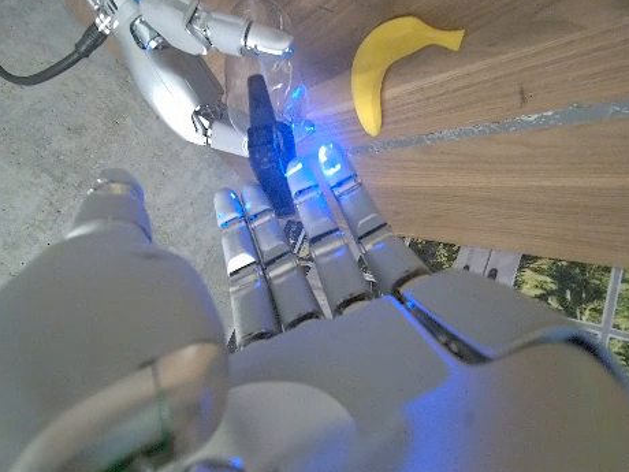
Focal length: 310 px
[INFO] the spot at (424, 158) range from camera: 46.8cm
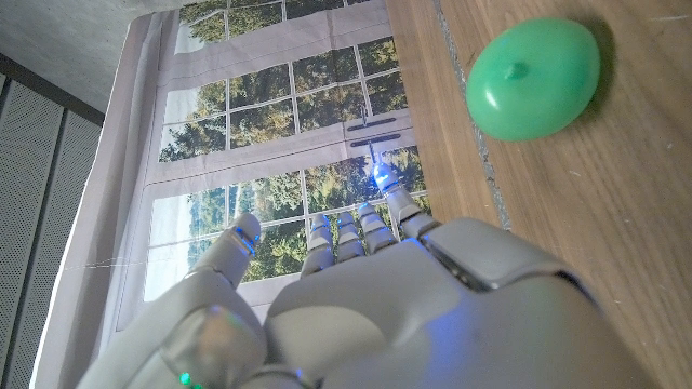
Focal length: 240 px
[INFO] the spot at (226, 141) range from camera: 66.4cm
